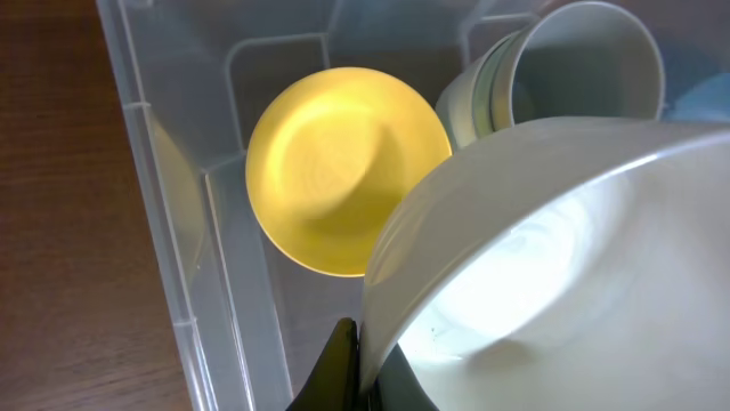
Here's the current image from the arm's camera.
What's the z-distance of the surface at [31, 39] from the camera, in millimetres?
~232 mm

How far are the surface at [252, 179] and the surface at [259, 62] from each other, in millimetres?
~99 mm

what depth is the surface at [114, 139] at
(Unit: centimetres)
~24.7 cm

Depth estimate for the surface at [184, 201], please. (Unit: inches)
~10.2 in

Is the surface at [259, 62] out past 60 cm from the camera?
No

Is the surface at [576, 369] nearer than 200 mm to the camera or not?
Yes

